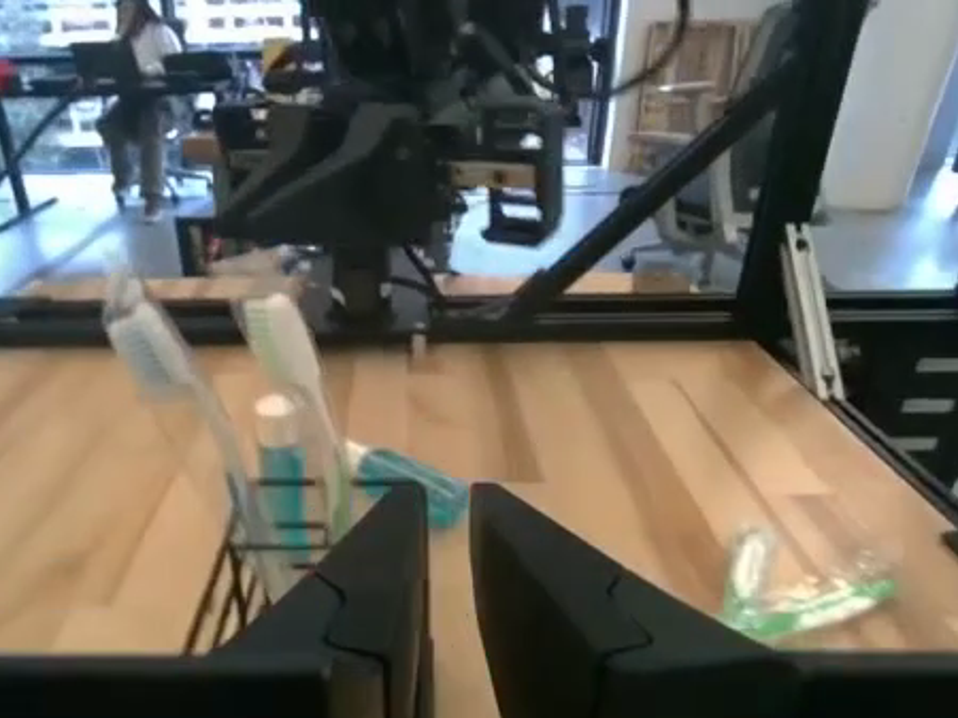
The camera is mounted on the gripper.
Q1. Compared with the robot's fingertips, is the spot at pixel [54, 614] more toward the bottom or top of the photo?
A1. Bottom

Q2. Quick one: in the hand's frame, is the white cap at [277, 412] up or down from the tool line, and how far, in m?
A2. Down by 0.024 m

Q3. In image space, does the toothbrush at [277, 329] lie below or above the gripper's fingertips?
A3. Above

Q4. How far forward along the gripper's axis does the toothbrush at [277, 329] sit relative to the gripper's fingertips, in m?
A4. 0.096 m

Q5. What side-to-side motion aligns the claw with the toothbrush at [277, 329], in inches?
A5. Left by 1.7 in

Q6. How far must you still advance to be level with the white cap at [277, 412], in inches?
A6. 4.0 in

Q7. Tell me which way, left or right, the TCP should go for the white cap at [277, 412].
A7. Left

